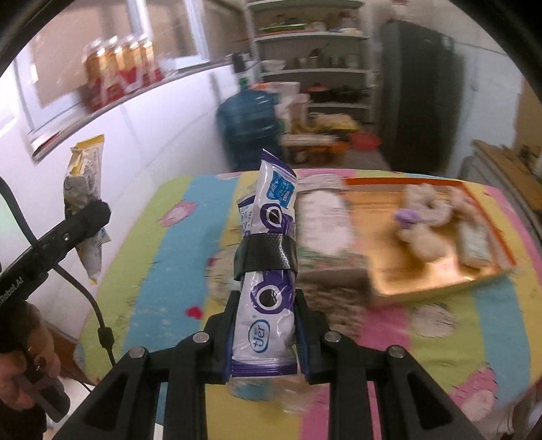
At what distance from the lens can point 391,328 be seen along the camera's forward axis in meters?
0.204

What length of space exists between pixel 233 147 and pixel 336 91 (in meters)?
1.341

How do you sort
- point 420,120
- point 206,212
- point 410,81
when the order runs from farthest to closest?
point 420,120
point 410,81
point 206,212

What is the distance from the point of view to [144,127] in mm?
467

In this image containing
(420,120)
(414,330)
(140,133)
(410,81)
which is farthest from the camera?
(420,120)

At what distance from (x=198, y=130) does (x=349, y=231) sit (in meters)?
0.736

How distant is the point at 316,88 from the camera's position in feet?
5.632

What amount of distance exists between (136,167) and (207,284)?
37.6cm

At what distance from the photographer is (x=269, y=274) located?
101 mm

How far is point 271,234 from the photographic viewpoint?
0.110 meters

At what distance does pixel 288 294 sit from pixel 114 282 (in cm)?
38.9

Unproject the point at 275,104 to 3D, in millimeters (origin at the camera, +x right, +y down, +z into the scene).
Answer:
(24, -558, 934)

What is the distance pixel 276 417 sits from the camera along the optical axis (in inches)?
6.08

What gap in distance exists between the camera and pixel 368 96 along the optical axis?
5.284 feet

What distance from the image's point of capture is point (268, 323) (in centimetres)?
8.8

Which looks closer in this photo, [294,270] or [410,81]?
[294,270]

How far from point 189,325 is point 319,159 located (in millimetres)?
971

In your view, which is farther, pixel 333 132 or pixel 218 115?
pixel 333 132

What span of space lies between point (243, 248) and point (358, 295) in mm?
186

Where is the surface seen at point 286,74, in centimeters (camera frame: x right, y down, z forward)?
(15.8, -145.2, 177.6)

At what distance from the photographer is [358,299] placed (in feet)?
0.751

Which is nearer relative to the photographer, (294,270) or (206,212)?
(294,270)

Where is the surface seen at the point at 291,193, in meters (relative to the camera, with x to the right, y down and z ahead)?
(0.012, -0.016, 0.125)
